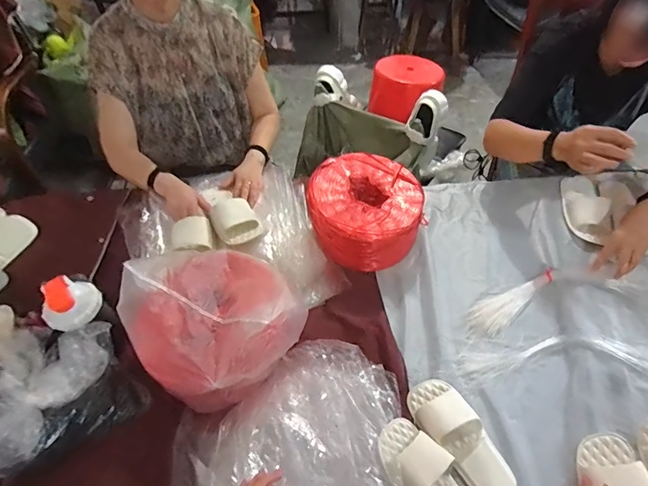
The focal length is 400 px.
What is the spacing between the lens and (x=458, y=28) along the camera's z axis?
2251 millimetres

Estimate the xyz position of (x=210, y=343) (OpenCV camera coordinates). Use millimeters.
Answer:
(-195, 178, 697)

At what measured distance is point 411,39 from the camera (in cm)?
232.4

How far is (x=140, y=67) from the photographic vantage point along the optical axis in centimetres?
101.4

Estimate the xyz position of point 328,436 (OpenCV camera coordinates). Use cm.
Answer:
(0.9, 33.6, 66.4)

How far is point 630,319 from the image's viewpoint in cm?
76.2

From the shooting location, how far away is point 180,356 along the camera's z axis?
66.4 centimetres

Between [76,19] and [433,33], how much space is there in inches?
67.93

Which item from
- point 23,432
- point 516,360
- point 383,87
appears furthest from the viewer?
point 383,87

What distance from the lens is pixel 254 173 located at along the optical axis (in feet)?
3.588

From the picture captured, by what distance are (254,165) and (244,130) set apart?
15.3 centimetres

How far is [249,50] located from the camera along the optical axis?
110.0cm

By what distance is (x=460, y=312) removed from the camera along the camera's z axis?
82.8 cm

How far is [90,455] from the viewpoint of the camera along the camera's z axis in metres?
0.703

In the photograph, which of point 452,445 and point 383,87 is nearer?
point 452,445

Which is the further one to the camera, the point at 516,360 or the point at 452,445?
the point at 516,360

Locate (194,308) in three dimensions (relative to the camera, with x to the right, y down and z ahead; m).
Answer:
(-0.229, 0.121, 0.727)

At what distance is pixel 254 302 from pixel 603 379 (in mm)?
674

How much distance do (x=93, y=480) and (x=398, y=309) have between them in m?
0.646

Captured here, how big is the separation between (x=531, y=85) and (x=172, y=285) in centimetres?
97.1

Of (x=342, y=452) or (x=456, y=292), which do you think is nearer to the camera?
(x=342, y=452)

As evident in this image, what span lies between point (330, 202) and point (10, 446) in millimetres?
720

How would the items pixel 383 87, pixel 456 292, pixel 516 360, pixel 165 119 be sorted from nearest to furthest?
1. pixel 516 360
2. pixel 456 292
3. pixel 165 119
4. pixel 383 87
